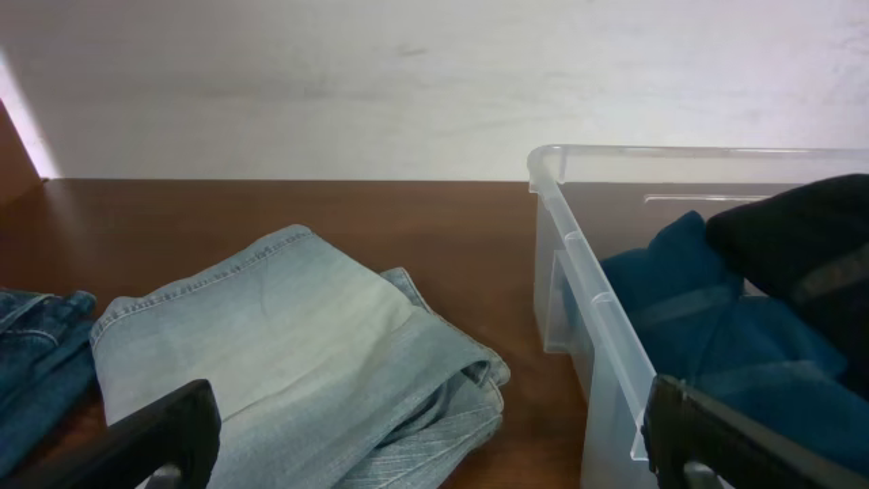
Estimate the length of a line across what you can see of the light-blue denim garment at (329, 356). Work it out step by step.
Physical size ≈ 25.7 cm
Endpoints: (94, 356), (497, 356)
Size in the image = 497 - 94 = 403 px
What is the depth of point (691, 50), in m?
0.533
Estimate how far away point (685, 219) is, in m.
0.314
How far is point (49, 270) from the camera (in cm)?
42.8
